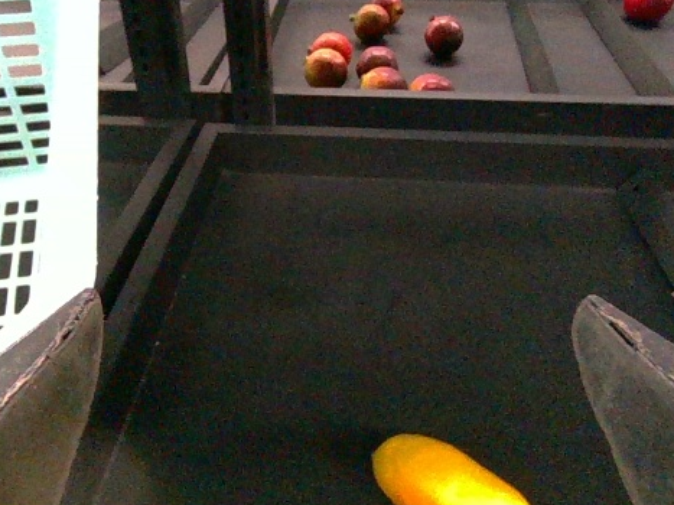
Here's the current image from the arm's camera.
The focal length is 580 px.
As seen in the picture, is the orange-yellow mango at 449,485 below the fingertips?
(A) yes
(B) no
A
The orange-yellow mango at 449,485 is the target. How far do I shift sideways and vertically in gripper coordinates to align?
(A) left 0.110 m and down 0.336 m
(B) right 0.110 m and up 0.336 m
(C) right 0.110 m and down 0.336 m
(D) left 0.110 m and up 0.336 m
C
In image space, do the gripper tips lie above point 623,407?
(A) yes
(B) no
A
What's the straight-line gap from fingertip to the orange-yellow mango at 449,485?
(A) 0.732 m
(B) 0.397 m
B
